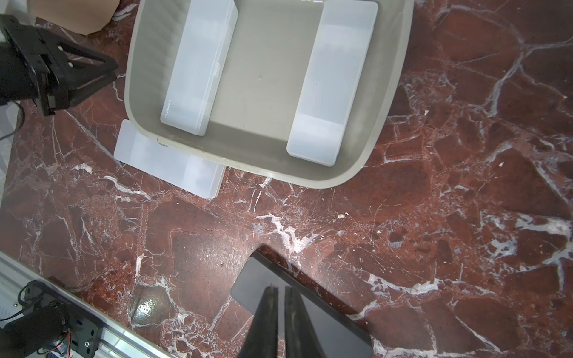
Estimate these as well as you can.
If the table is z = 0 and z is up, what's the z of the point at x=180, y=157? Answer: 2.3 cm
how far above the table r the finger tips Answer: 20.4 cm
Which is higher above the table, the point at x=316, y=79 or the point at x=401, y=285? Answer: The point at x=316, y=79
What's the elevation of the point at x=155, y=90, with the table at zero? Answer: 2.5 cm
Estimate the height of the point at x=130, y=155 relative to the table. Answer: 2.5 cm
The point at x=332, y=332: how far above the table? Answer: 2.6 cm
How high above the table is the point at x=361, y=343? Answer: 2.5 cm
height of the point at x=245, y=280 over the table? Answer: 2.6 cm
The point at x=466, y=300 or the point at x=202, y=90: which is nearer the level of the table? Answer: The point at x=466, y=300
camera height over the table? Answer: 29.7 cm
